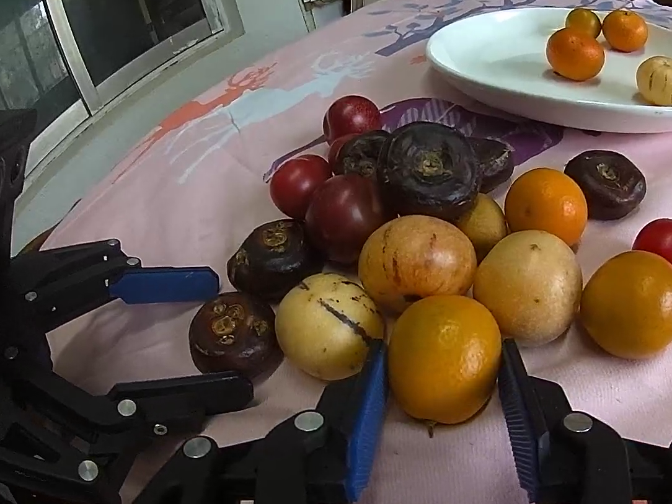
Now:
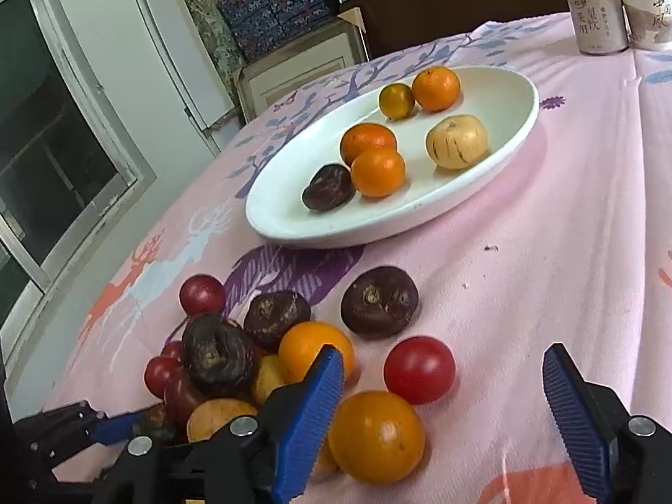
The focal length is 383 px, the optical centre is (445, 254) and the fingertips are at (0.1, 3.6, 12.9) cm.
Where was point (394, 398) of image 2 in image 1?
[670, 266]
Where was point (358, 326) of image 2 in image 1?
[587, 196]
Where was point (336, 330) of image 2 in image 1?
[577, 189]
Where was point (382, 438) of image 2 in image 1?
[663, 304]
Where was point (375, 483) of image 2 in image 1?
[614, 358]
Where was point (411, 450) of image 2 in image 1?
out of view
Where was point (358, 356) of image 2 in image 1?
[584, 226]
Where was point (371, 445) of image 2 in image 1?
[650, 308]
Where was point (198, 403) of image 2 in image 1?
[375, 219]
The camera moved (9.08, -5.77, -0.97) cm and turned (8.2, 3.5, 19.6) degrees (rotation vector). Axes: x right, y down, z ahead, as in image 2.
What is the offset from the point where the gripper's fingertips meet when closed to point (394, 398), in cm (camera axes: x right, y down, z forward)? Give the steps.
Same point in image 1: (670, 266)
Lens distortion: too large to triangulate
Depth ~ 13.2 cm
Right of the camera ~ -1.9 cm
Down from the camera ~ 5.3 cm
From the fingertips = (right, down, depth) - fingertips = (-1.9, 5.3, 13.2) - (0.1, 3.6, 12.9) = (-2.0, 1.7, 0.3) cm
Would the fingertips close on that exact spot? maybe
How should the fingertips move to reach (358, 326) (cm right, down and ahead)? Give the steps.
Same point in image 1: (587, 196)
Lens distortion: small
Without the rotation = (587, 196) rotated by (-8.2, -3.5, -19.6) degrees = (542, 212)
Parallax in x = 542 - 358 = 184 px
Pixels from centre = 542 - 445 = 97 px
Depth = (focal length * move right - pixels from centre * move ahead) / parallax = (383 * 9.08 - 97 * (-0.97)) / 184 = (3477.64 - (-94.09)) / 184 = 3571.73 / 184 = 19.4 cm
Right of the camera ~ -4.5 cm
Down from the camera ~ 3.8 cm
From the fingertips = (right, down, depth) - fingertips = (-4.5, 3.8, 19.4) - (0.1, 3.6, 12.9) = (-4.6, 0.2, 6.5) cm
Would the fingertips close on that exact spot? no
